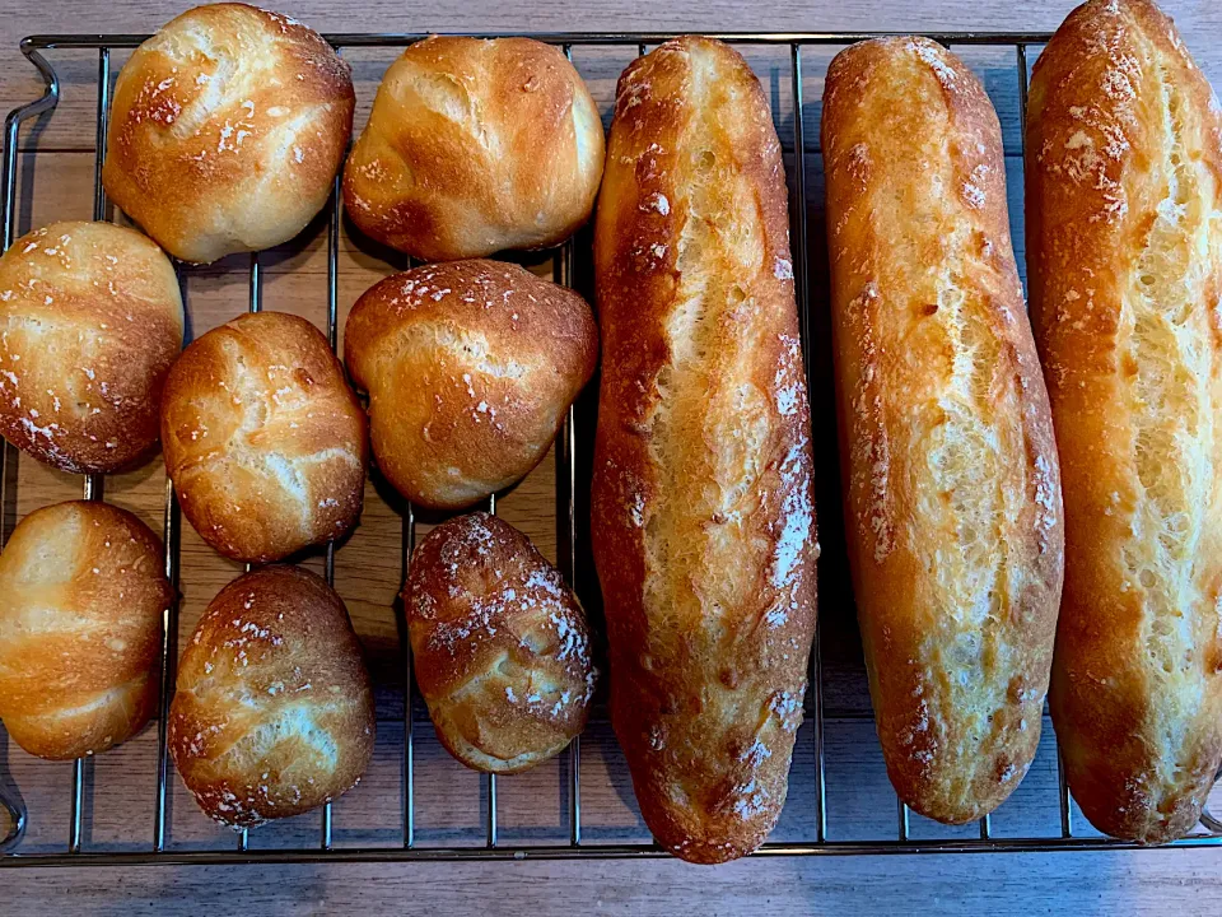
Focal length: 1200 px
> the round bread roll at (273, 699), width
Around 0.059 m, I'd say.
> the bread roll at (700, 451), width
Around 0.063 m, I'd say.
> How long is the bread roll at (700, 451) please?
About 0.245 m.
